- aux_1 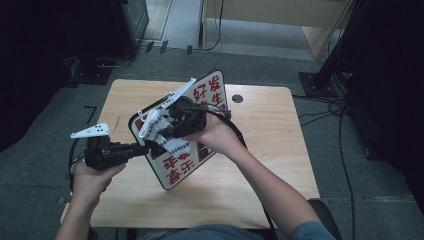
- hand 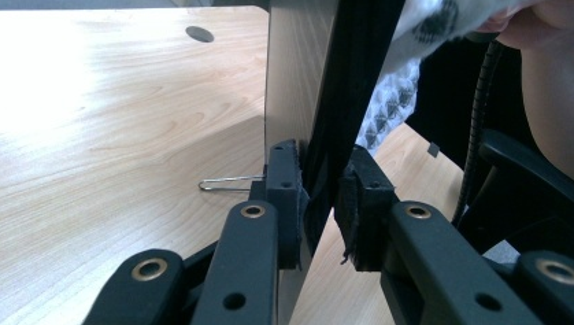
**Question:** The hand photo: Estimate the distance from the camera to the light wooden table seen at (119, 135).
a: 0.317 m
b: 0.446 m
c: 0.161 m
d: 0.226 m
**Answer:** a

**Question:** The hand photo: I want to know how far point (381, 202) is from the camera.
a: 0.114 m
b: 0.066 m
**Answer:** b

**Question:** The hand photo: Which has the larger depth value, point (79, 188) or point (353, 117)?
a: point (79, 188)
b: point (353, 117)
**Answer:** a

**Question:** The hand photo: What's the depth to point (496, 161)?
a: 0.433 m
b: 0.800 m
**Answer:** a

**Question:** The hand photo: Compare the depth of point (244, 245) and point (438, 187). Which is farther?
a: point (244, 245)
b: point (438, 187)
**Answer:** b

